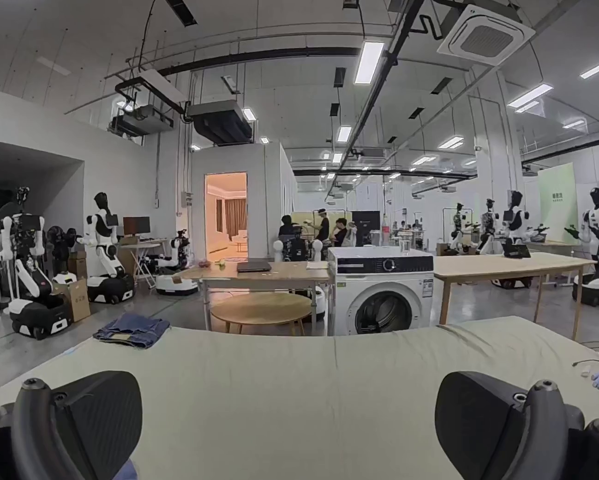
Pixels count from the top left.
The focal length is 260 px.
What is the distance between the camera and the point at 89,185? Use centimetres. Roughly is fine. 376 centimetres, roughly.
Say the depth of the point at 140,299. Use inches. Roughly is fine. It's 129 inches away.
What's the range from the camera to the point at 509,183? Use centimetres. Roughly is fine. The depth is 512 centimetres.
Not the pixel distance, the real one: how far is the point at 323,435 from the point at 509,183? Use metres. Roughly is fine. roughly 7.19 metres
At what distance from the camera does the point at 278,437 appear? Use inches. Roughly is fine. 18 inches or so.
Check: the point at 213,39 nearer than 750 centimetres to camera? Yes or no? yes
